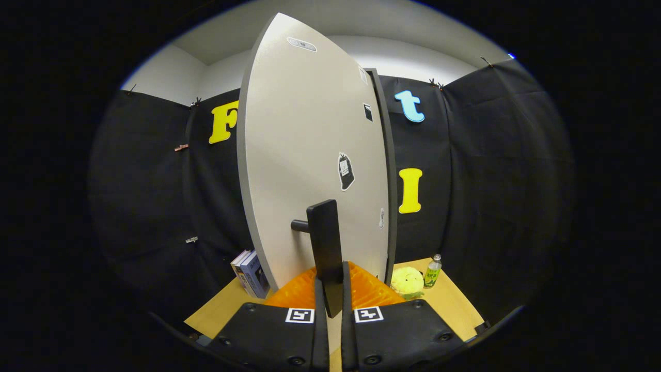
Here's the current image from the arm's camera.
* **the yellow plush toy located at column 406, row 281 z distance from camera:** 17.1 centimeters
* **sensor-to-surface at column 413, row 86 distance:** 25.5 centimeters
* **distant one of the surface at column 405, row 294, the surface at column 219, row 96:** the surface at column 219, row 96
* **the surface at column 215, row 227 z distance from camera:** 26.5 centimeters
* **camera range to the surface at column 455, row 256:** 26.8 centimeters
* **true distance the surface at column 216, row 277 to the surface at column 219, row 96:** 46.6 centimeters
* **distance camera to the surface at column 470, row 166:** 23.7 centimeters
* **the surface at column 216, row 277 depth value:** 27.1 centimeters
